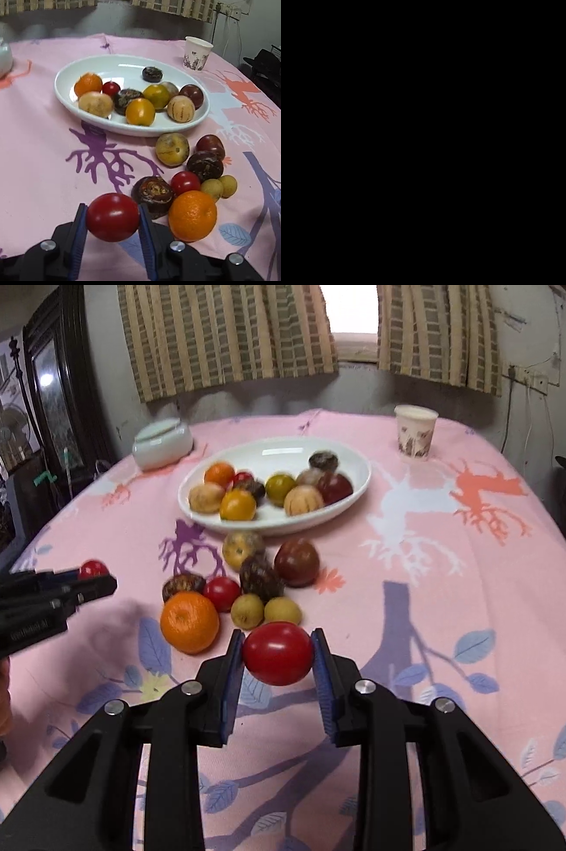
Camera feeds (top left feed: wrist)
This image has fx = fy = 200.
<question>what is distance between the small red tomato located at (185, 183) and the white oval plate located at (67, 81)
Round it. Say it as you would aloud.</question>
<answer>Twenty-five centimetres</answer>
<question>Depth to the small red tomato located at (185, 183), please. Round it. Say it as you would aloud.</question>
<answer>Nineteen centimetres</answer>
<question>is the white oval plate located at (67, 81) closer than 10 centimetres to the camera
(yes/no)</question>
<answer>No</answer>
